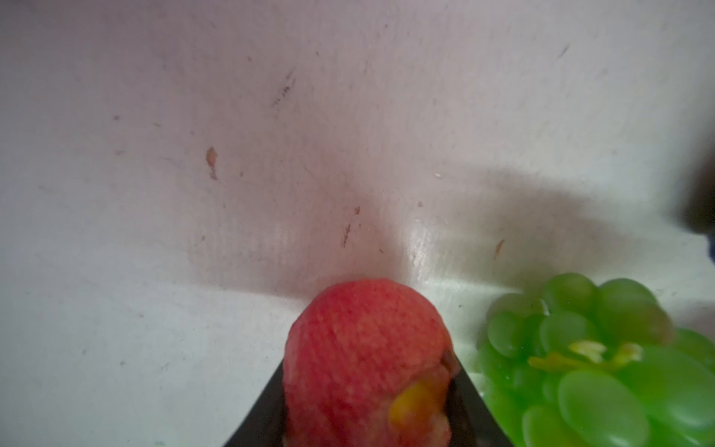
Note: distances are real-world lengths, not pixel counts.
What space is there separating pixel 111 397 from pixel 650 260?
0.890 ft

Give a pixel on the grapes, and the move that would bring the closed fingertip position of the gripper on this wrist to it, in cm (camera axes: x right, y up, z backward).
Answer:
[600, 368], offset (7.0, 1.1, 2.3)

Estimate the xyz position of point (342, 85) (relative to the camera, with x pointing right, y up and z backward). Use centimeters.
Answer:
(-0.5, 4.2, -8.2)

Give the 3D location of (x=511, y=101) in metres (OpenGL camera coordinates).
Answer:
(0.052, 0.038, -0.086)

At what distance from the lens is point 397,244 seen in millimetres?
106

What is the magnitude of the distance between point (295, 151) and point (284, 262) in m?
0.044

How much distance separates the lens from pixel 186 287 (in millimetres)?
108

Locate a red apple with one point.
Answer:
[363,356]

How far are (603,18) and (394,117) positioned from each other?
7.0 centimetres

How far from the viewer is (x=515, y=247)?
109 mm

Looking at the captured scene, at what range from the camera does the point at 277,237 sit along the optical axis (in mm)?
102

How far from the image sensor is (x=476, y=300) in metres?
0.120

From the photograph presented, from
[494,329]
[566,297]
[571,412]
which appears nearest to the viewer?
[571,412]

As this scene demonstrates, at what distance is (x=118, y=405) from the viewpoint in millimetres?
132

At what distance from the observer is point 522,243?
0.356 feet

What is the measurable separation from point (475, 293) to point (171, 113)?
0.140 m

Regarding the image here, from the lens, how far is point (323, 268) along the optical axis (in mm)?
109

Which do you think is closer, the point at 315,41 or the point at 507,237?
the point at 315,41

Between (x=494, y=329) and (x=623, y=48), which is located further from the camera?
(x=494, y=329)
